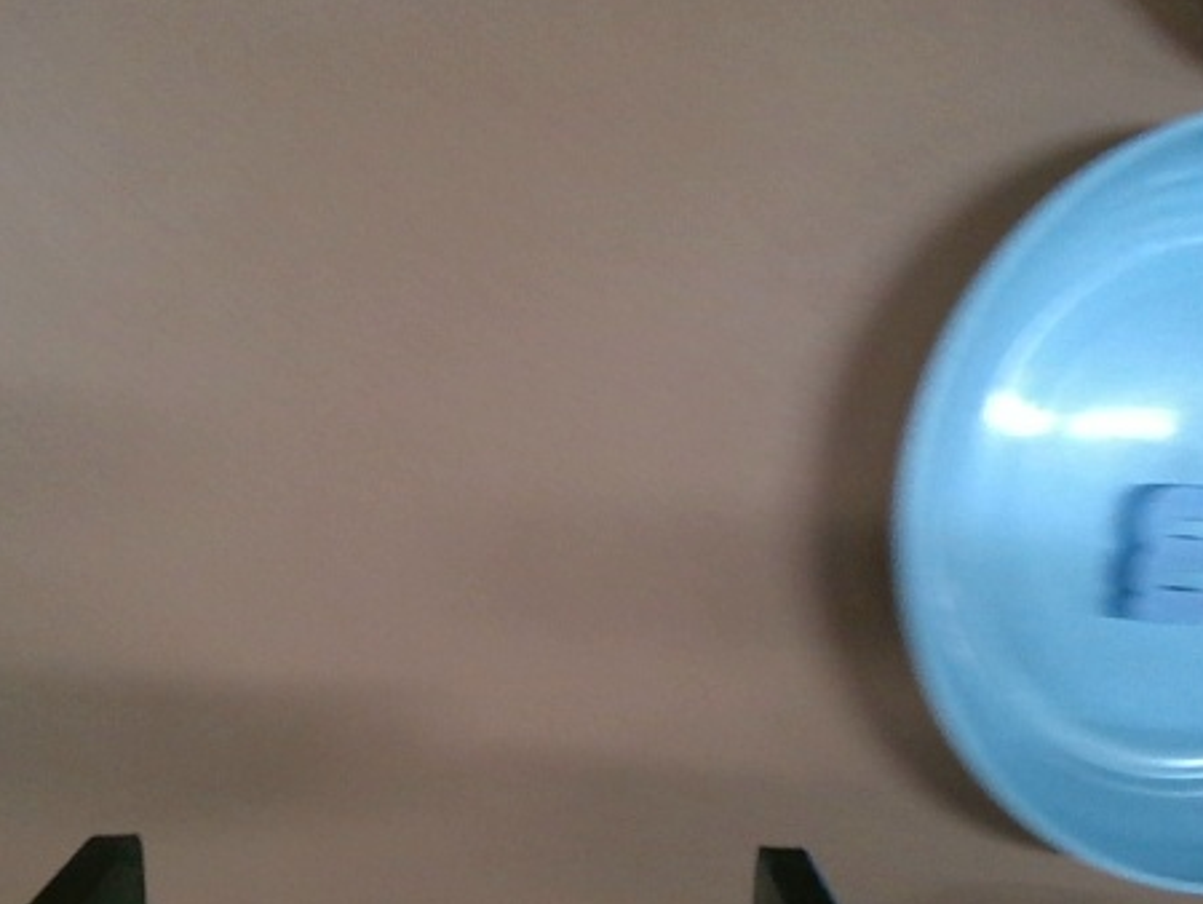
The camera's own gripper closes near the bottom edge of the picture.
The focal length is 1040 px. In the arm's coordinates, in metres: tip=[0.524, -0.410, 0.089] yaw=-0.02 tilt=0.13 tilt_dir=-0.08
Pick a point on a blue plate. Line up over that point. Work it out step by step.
Blue plate: at (1129, 498)
Where the gripper would land: (424, 719)
Error right in the picture ≈ 0.183 m
Error up in the picture ≈ 0.050 m
Picture right, in the arm's axes = (cos(yaw), sin(yaw)) = (cos(-0.02), sin(-0.02)) = (1.000, -0.020)
Picture up, in the arm's axes = (-sin(yaw), cos(yaw)) = (0.020, 1.000)
Move = error right × picture right + error up × picture up = 0.183 × (1.000, -0.020) + 0.050 × (0.020, 1.000) = (0.184, 0.046) m
New position = tip + move = (0.524, -0.410) + (0.184, 0.046) = (0.708, -0.364) m
Length of the move = √(0.184² + 0.046²) = 0.190 m
Lined up to begin with (within 0.02 m)? 0.190 ≥ 0.02, so no
